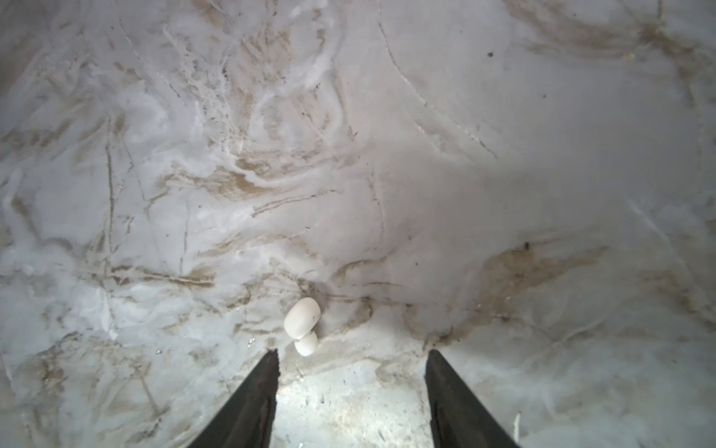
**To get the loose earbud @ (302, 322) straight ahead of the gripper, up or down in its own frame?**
down

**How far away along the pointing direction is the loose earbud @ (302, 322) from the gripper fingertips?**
approximately 38 millimeters

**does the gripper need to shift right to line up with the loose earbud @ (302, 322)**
no

